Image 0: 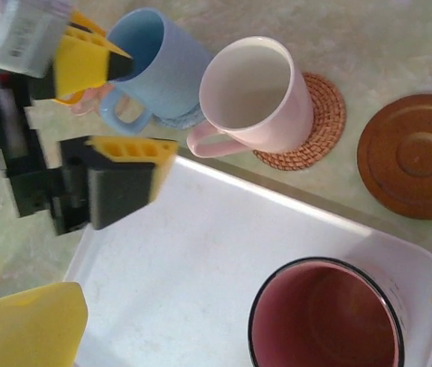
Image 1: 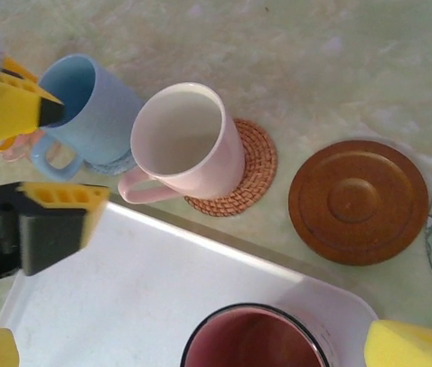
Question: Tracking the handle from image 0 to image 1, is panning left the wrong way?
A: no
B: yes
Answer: A

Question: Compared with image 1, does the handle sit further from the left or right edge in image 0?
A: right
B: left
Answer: B

